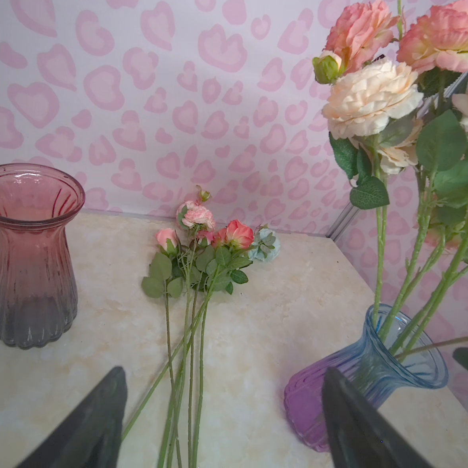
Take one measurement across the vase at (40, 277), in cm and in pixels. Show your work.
Real size: about 22.1 cm
Edge pixels: (19, 163), (52, 340)
Size in pixels = sqrt((52 - 19)^2 + (340 - 163)^2) = 180 px
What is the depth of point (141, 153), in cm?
58.3
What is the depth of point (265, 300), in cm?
59.9
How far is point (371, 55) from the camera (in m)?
0.260
